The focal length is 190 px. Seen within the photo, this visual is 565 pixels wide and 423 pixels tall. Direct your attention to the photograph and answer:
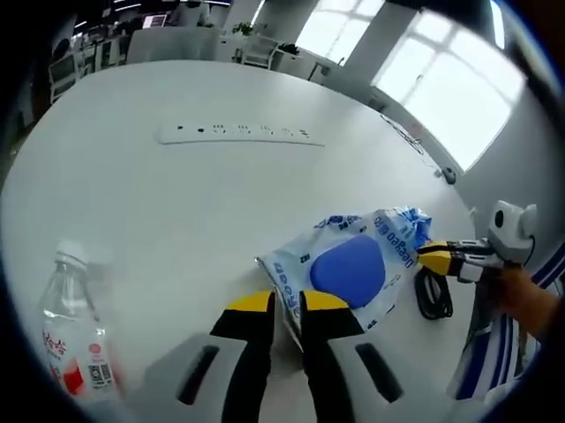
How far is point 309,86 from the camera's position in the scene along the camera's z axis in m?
0.699

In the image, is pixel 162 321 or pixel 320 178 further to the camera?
pixel 320 178

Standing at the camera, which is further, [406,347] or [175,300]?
[406,347]

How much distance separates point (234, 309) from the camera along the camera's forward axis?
3.33 inches

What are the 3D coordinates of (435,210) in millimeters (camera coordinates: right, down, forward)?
(477, 2, 458)

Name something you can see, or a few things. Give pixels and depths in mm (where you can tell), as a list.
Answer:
- white table (177,203): 158 mm
- white power strip (237,133): 262 mm
- packet (410,219)
- black cable (433,294)
- clear water bottle (76,335)

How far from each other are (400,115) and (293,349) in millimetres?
2577

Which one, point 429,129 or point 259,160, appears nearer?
point 259,160

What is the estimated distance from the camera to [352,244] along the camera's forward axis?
0.671 ft

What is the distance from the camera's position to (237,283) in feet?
0.461

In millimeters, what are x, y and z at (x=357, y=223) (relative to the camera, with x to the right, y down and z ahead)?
(91, 18, 231)

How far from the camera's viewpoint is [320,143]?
1.139 feet

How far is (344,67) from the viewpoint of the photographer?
2244mm

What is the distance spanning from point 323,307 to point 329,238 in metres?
0.122

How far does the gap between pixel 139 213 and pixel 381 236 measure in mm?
291

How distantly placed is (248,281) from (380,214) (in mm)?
206

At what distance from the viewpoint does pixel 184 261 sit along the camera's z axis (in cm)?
13.2

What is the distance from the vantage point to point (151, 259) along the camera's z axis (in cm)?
11.9
